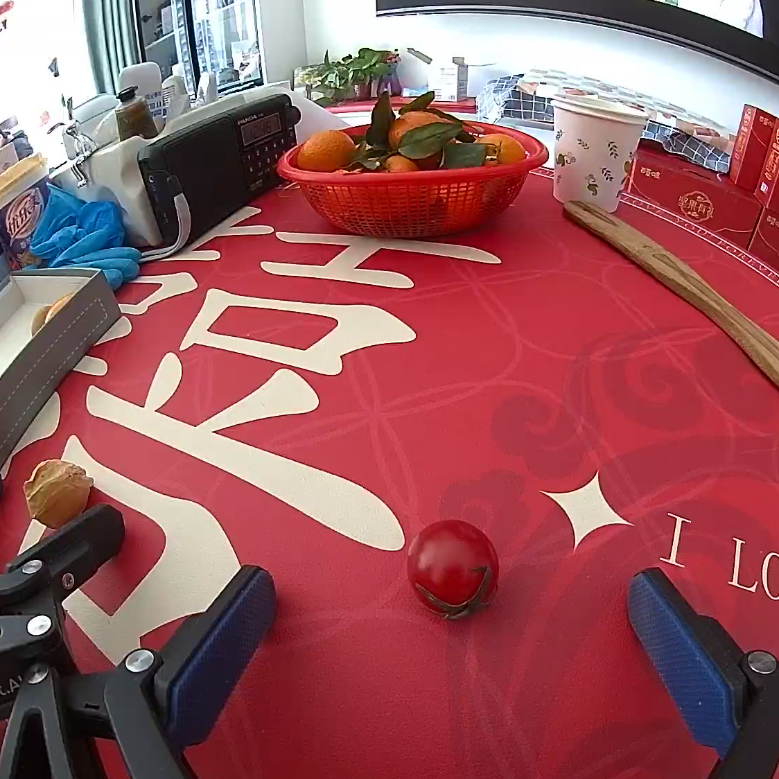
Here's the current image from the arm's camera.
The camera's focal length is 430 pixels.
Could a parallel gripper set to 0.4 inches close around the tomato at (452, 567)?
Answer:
No.
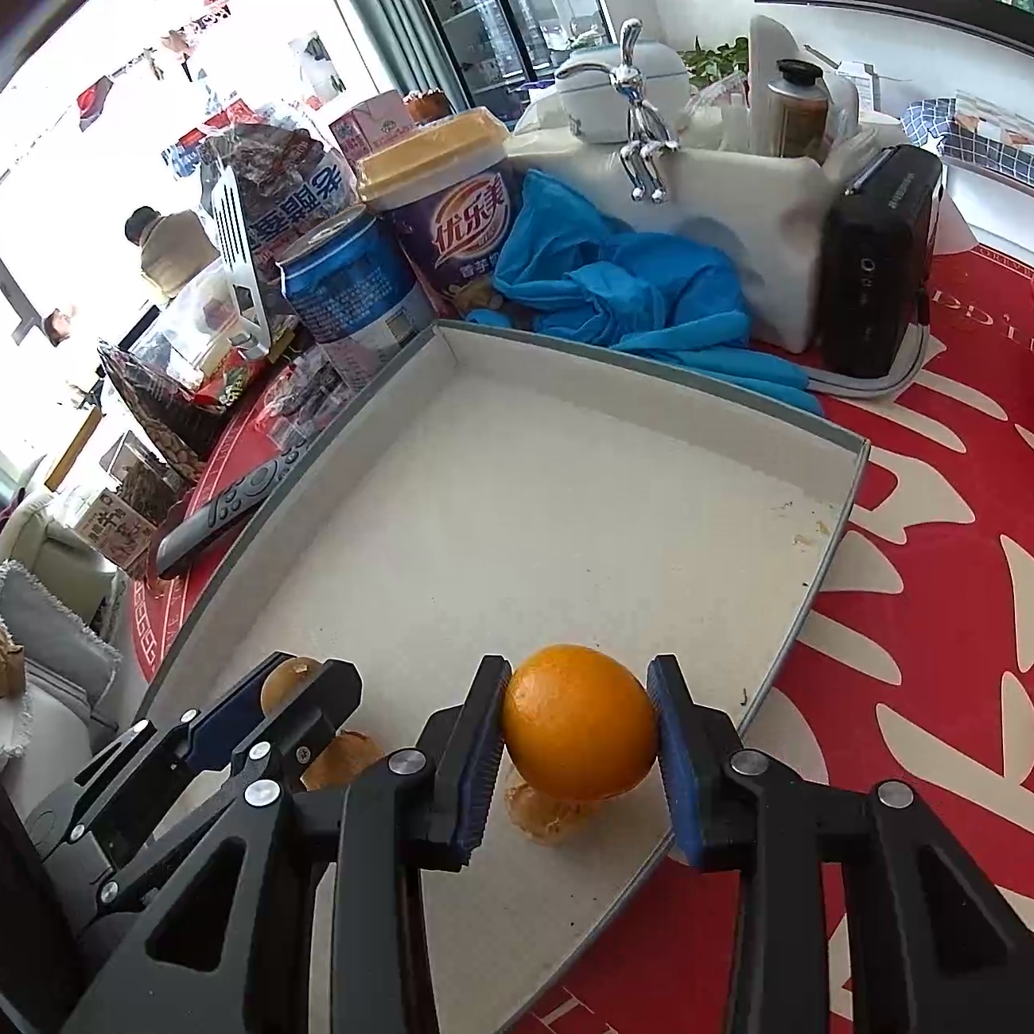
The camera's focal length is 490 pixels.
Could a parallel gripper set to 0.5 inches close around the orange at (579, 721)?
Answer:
No.
